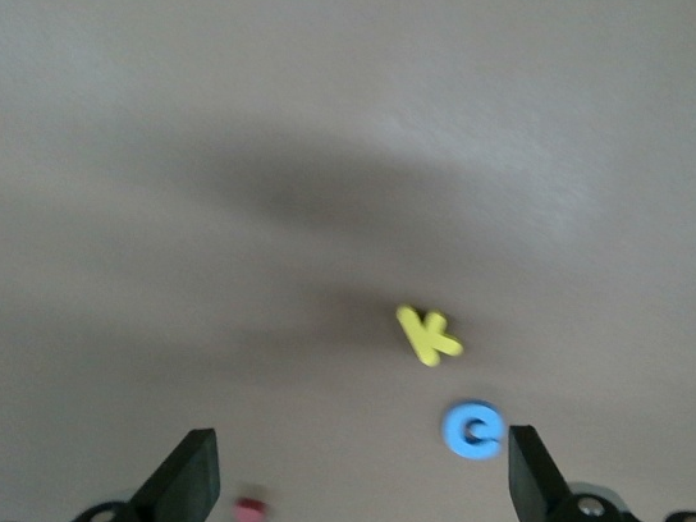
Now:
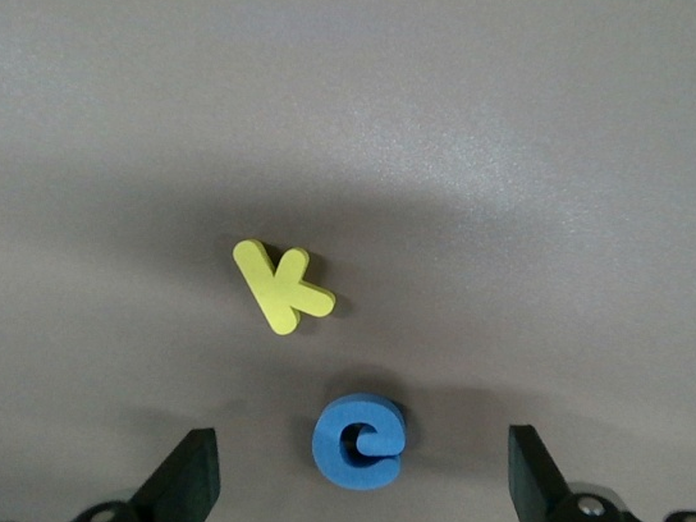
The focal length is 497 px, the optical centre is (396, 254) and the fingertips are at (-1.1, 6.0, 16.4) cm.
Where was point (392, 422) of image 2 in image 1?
[496, 419]
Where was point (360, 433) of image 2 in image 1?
[476, 425]
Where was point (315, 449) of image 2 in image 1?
[446, 434]
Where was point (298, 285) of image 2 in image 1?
[438, 335]
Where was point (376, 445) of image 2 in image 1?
[485, 432]
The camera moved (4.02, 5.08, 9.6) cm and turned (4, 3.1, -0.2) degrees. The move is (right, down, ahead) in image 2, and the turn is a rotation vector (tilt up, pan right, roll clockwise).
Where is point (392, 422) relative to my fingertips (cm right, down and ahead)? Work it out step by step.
Same point in image 1: (496, 419)
Lens distortion: small
With the camera's turn undone = (496, 419) rotated by (-4, -3.1, 0.2) degrees = (470, 457)
Shift in x = 470 - 392 = 78 px
Pixels from centre = 470 - 396 = 74 px
Depth = (focal length * move right - pixels from centre * move ahead) / shift = (497 * 4.02 - 74 * 9.6) / 78 = (1997.94 - 710.4) / 78 = 1287.54 / 78 = 16.5 cm
Right of the camera = (x - centre x) * depth / focal length = (392 - 396) * 16.5 / 497 = -0.1 cm
Down from the camera = (y - centre y) * depth / focal length = (422 - 254) * 16.5 / 497 = 5.6 cm
From the fingertips = (right, down, depth) - fingertips = (-0.1, 5.6, 16.5) - (-1.1, 6.0, 16.4) = (1.0, -0.4, 0.1) cm
Would closing now pinch that exact spot? yes
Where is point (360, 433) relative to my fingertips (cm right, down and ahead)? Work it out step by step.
Same point in image 1: (476, 425)
Lens distortion: small
With the camera's turn undone = (476, 425) rotated by (-4, -3.1, 0.2) degrees = (450, 464)
Shift in x = 450 - 360 = 90 px
Pixels from centre = 450 - 396 = 54 px
Depth = (focal length * move right - pixels from centre * move ahead) / shift = (497 * 4.02 - 54 * 9.6) / 90 = (1997.94 - 518.4) / 90 = 1479.54 / 90 = 16.4 cm
Right of the camera = (x - centre x) * depth / focal length = (360 - 396) * 16.4 / 497 = -1.2 cm
Down from the camera = (y - centre y) * depth / focal length = (433 - 254) * 16.4 / 497 = 5.9 cm
From the fingertips = (right, down, depth) - fingertips = (-1.2, 5.9, 16.4) - (-1.1, 6.0, 16.4) = (-0.1, -0.1, 0.0) cm
Would closing now pinch that exact spot? yes
